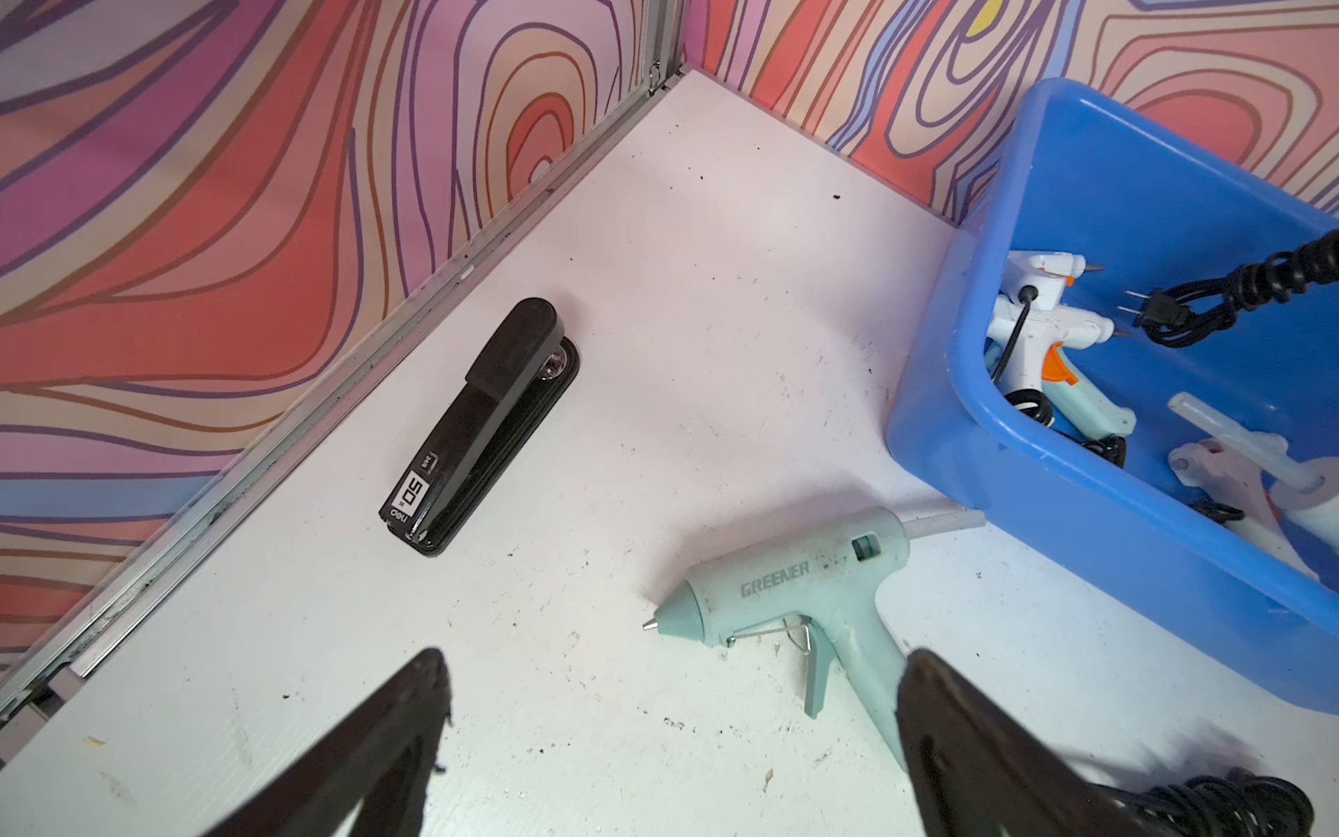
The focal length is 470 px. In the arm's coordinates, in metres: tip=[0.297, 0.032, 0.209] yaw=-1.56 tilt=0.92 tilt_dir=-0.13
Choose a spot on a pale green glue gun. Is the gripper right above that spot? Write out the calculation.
Pale green glue gun: at (811, 573)
Spot straight below the gripper: (612, 658)
Error right in the image ~ 0.108 m
Error up in the image ~ 0.041 m
Image right, in the arm's axes = (cos(yaw), sin(yaw)) = (cos(-1.56), sin(-1.56)) = (0.011, -1.000)
Image up, in the arm's axes = (-sin(yaw), cos(yaw)) = (1.000, 0.011)
Move = error right * image right + error up * image up = 0.108 * (0.011, -1.000) + 0.041 * (1.000, 0.011) = (0.042, -0.108) m
Target = tip + move = (0.297, 0.032) + (0.042, -0.108) = (0.339, -0.076) m
Distance to move = sqrt(0.042**2 + (-0.108)**2) = 0.116 m
Lined up (within 0.02 m)? 0.116 >= 0.02, so no
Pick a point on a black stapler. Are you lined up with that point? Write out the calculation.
Black stapler: at (523, 370)
Spot straight below the gripper: (612, 658)
Error right in the image ~ -0.061 m
Error up in the image ~ 0.141 m
Image right, in the arm's axes = (cos(yaw), sin(yaw)) = (cos(-1.56), sin(-1.56)) = (0.011, -1.000)
Image up, in the arm's axes = (-sin(yaw), cos(yaw)) = (1.000, 0.011)
Move = error right * image right + error up * image up = -0.061 * (0.011, -1.000) + 0.141 * (1.000, 0.011) = (0.140, 0.063) m
Target = tip + move = (0.297, 0.032) + (0.140, 0.063) = (0.437, 0.095) m
Distance to move = sqrt(0.140**2 + 0.063**2) = 0.154 m
Lined up (within 0.02 m)? 0.154 >= 0.02, so no
